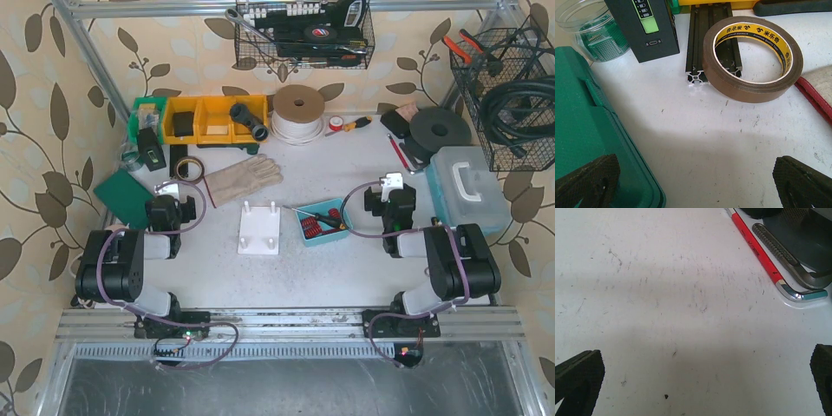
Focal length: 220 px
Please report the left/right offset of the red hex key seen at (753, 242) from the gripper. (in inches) right 2.4 inches
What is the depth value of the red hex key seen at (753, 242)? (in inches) about 10.9 inches
